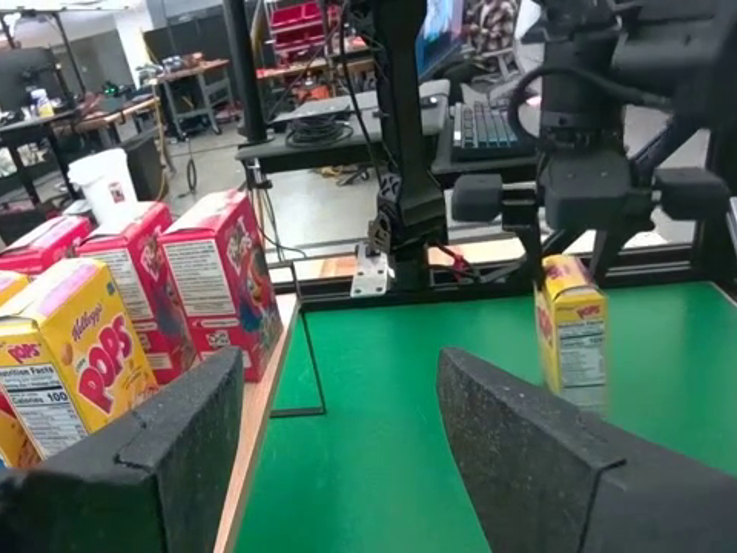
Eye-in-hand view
Which side of centre, right or left, is the only one the red box located at 211,240 is present in?
Left.
Would a gripper nudging the yellow cereal box located at 570,301 straight to the image's vertical midline push it right or left?
Left.
